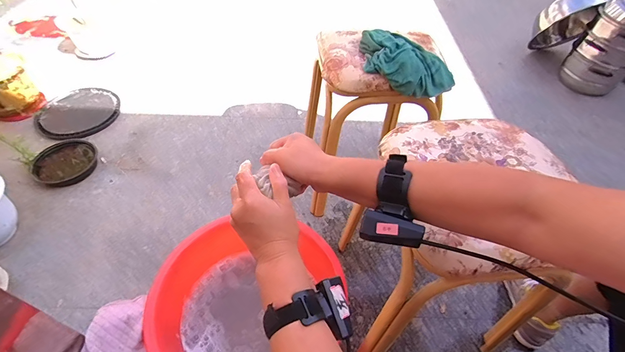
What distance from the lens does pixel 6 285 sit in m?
0.881

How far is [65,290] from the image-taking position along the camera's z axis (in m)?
0.896

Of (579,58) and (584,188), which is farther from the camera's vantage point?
(579,58)

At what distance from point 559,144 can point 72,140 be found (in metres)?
1.908

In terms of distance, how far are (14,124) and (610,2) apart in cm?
255.2

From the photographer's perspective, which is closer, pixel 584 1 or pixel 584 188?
pixel 584 188

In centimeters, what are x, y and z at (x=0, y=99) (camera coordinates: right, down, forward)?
(-115.0, -28.0, 119.8)

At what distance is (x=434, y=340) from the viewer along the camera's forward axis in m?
0.848

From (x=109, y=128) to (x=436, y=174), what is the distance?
1339mm

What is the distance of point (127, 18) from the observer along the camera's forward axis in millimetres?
2039

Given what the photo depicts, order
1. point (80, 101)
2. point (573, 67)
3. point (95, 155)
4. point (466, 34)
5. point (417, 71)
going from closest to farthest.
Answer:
point (417, 71)
point (95, 155)
point (80, 101)
point (573, 67)
point (466, 34)

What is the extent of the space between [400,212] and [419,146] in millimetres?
235

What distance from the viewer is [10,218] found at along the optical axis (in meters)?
0.950

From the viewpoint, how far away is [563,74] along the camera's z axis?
5.111ft

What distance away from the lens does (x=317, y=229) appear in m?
1.051

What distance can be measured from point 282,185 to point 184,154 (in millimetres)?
942

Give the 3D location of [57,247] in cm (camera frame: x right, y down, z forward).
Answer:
(-76.9, 21.5, 97.9)

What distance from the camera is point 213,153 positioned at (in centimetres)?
123.1

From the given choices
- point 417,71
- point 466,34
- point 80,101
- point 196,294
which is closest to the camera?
point 417,71

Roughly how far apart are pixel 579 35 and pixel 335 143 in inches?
56.79

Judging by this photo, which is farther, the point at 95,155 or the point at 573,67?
the point at 573,67

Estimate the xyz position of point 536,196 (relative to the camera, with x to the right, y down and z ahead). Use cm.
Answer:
(20.9, 1.9, 30.3)

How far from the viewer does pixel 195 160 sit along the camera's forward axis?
121.2cm
